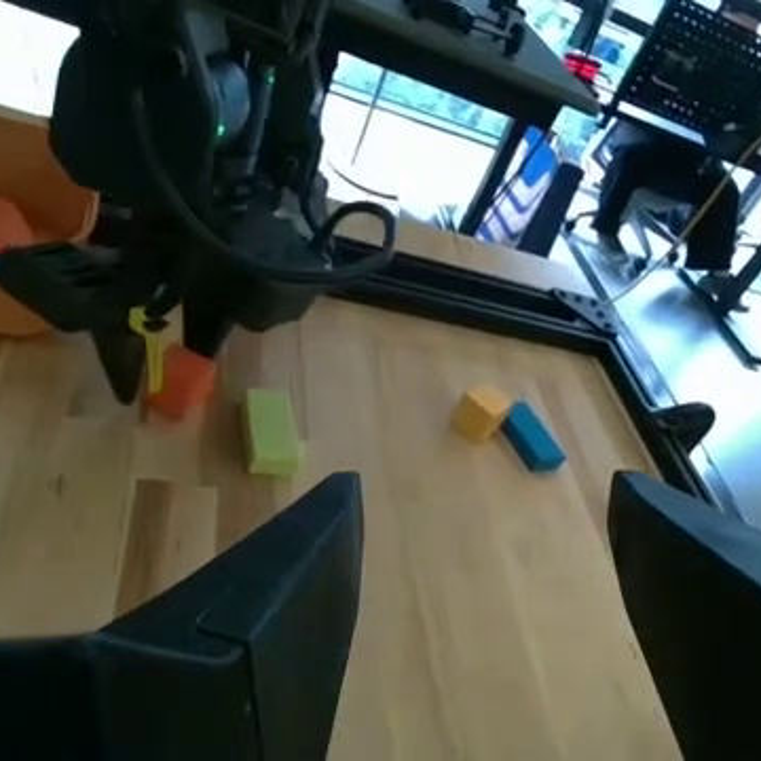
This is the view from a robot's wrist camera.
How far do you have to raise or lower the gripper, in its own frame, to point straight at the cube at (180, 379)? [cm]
Move 8.7 centimetres down.
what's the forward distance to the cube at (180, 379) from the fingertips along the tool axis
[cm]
Approx. 29.0 centimetres.
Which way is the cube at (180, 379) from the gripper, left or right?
From what I can see, left.
